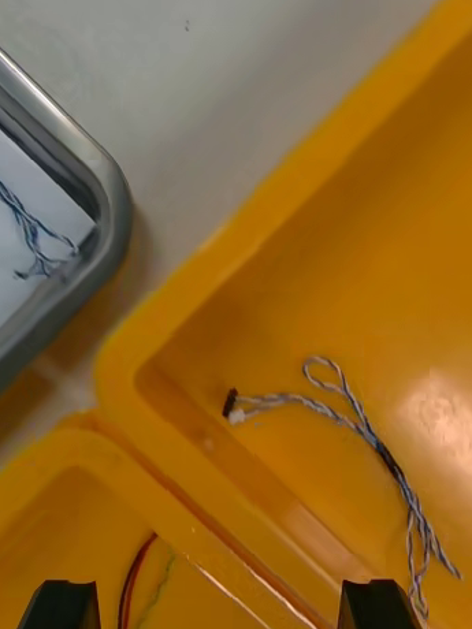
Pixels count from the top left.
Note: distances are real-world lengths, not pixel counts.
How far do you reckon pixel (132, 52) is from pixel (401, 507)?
Approximately 26.4 cm
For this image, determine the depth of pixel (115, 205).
Approximately 22.7 cm
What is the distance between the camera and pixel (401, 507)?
Approximately 28.1 cm
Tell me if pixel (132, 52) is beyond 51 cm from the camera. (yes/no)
No
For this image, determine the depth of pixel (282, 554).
Approximately 20.8 cm
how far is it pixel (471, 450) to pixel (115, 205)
Approximately 21.8 cm
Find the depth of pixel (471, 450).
Approximately 28.4 cm
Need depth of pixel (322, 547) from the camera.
Approximately 24.8 cm
